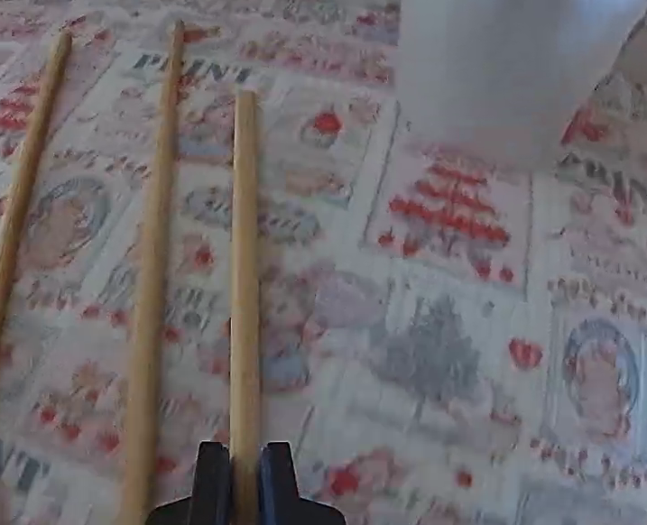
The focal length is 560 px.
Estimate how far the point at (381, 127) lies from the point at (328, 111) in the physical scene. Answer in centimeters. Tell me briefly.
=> Taking depth into account, the point at (328, 111) and the point at (381, 127) are 2 cm apart.
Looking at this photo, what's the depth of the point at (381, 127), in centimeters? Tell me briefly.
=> The estimated depth of the point at (381, 127) from the camera is 20 cm.
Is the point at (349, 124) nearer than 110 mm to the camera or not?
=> no
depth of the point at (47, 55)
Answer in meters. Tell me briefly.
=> The depth of the point at (47, 55) is 0.22 m.
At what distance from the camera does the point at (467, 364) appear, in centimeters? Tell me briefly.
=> The point at (467, 364) is at a depth of 15 cm.
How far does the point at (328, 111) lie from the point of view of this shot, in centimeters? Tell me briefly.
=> Measured from the camera, the point at (328, 111) is 20 cm away.
